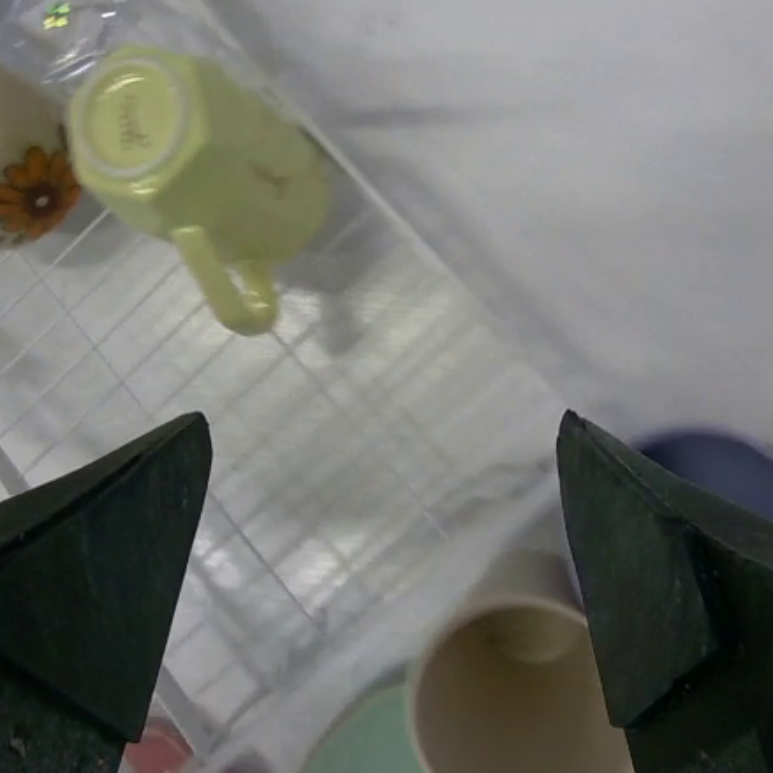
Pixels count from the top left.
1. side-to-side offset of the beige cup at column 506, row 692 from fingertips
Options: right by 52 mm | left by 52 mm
right by 52 mm
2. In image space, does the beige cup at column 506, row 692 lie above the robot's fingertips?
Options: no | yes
no
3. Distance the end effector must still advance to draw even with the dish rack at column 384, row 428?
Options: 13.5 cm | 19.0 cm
13.5 cm
